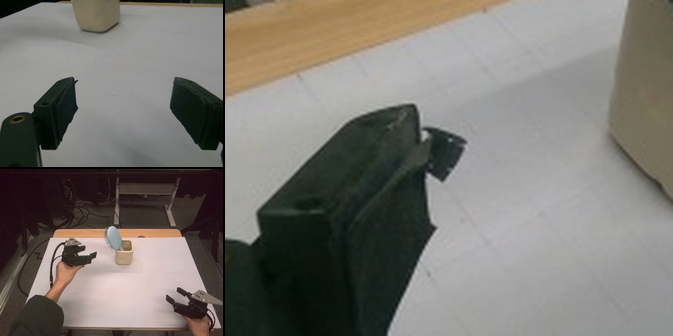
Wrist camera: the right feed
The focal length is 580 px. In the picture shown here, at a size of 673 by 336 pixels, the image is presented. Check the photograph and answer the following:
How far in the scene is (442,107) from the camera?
0.327 m

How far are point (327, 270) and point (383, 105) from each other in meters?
0.256

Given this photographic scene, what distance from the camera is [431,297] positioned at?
0.255m

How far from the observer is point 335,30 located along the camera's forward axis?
405mm

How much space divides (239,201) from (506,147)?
0.129m

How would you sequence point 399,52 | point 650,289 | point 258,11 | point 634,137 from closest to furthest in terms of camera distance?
point 650,289 → point 634,137 → point 399,52 → point 258,11

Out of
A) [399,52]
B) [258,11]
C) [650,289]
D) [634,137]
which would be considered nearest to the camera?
[650,289]

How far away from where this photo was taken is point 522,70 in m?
0.344

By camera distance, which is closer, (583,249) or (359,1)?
(583,249)

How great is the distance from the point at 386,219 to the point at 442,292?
0.170 metres

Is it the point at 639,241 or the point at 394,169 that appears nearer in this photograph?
the point at 394,169

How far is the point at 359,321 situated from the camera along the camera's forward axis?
8.3 cm

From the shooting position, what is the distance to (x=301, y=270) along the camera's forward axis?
0.081 metres

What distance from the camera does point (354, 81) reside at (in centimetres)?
34.5

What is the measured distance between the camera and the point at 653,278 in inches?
9.84

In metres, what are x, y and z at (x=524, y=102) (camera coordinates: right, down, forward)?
(0.044, -0.037, 0.327)

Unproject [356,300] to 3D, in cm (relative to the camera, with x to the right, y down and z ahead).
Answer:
(-1.2, 1.8, 8.2)

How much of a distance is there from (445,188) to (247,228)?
0.089 meters

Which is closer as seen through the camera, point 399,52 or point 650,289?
point 650,289

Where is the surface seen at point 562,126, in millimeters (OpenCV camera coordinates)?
(62, -23, 314)

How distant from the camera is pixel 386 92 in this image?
1.106ft

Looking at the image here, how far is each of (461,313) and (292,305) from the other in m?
0.174

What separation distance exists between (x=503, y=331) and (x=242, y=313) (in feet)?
0.609
